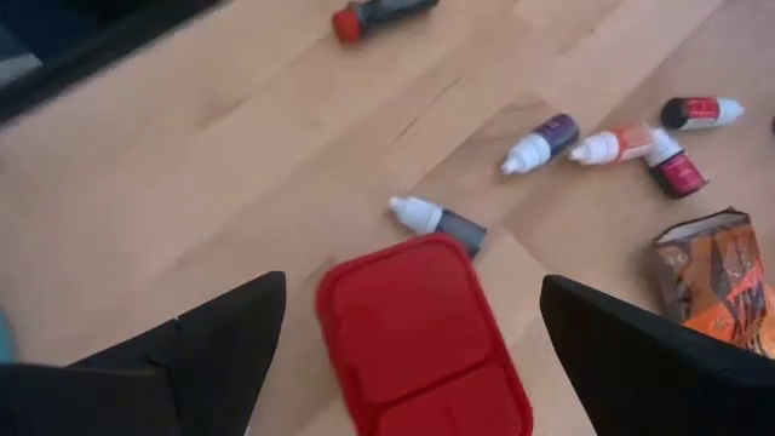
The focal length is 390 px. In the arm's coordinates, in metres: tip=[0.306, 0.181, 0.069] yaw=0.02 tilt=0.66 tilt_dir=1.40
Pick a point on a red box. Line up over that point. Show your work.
Red box: pixel (420, 336)
Going straight down, the gripper lands at: (420, 287)
Gap right in the picture ≈ 0.000 m
Gap up in the picture ≈ -0.013 m
Picture right, in the arm's axes = (cos(yaw), sin(yaw)) = (cos(0.02), sin(0.02)) = (1.000, 0.020)
Picture up, in the arm's axes = (-sin(yaw), cos(yaw)) = (-0.020, 1.000)
Move = gap right · picture right + gap up · picture up = 0.000 · (1.000, 0.020) + (-0.013) · (-0.020, 1.000) = (0.000, -0.013) m
Goal = tip + move = (0.306, 0.181) + (0.000, -0.013) = (0.306, 0.168) m
Length of the move = √(0.000² + (-0.013)²) = 0.013 m
Already lined up (within 0.02 m)? 0.013 < 0.02, so yes
